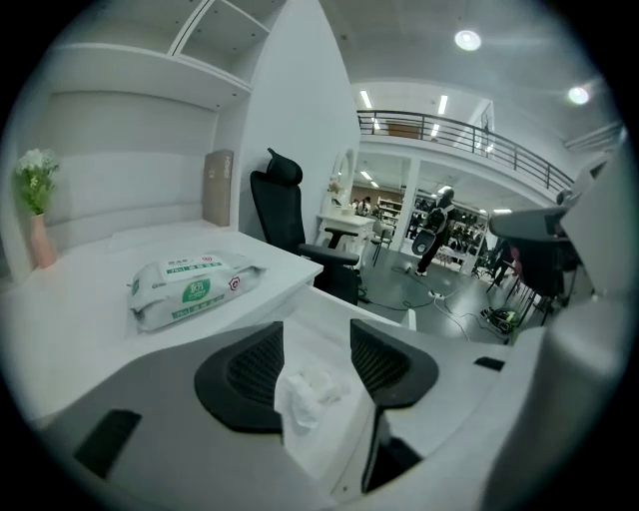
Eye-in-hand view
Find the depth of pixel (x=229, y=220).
49.6 cm.
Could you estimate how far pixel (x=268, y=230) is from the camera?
68.9 cm.
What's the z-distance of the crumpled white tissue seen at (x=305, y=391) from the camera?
18.6 cm.
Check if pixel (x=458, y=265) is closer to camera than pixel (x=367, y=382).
No.
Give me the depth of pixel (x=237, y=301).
19.5 cm.
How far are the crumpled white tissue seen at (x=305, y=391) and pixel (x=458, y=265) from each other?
460.1 cm.
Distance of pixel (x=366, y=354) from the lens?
8.7 cm.
